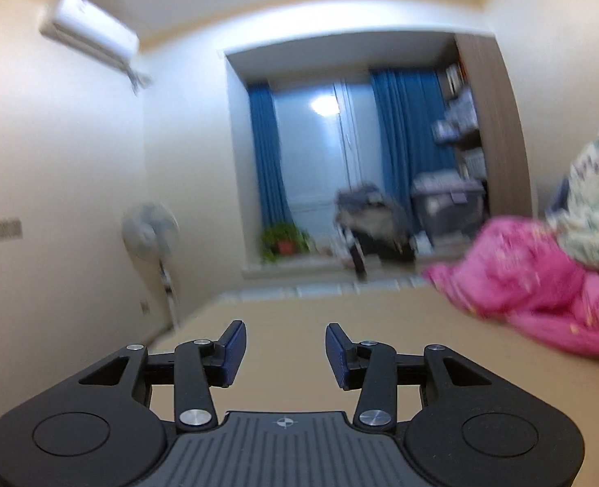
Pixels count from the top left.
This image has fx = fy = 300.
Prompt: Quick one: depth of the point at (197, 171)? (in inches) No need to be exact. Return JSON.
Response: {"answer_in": 91}

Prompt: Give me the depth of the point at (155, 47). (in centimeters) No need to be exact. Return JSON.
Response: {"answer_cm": 222}

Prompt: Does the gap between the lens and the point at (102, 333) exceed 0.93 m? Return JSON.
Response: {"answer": true}

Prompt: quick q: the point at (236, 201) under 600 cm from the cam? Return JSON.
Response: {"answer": true}

